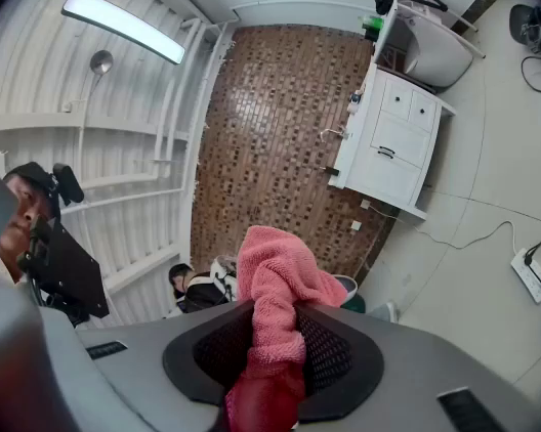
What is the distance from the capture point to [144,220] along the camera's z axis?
1.901 metres

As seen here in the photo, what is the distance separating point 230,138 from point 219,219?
107.1 centimetres

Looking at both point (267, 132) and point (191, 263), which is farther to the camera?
point (191, 263)

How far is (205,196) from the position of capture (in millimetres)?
2074

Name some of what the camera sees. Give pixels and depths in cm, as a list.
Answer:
- cloth (269, 259): 10.7 cm

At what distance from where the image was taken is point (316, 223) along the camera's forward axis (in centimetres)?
176.0

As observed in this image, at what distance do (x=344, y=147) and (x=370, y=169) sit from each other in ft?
1.673

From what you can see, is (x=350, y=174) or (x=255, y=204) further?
(x=255, y=204)

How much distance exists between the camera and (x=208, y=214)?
6.980 ft

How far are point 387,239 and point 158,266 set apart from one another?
135.51 inches

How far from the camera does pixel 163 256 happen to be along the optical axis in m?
2.221

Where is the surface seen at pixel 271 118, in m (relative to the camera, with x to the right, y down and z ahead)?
(0.002, -1.122, 1.624)

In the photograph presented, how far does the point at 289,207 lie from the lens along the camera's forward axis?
179.9 cm

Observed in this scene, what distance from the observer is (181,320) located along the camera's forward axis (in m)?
0.063

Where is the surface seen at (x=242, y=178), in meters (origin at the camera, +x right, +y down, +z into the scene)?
(-0.347, -0.462, 1.876)

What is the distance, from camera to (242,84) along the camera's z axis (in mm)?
1605

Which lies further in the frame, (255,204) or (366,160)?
(255,204)

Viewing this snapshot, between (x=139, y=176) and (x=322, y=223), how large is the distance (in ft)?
7.332
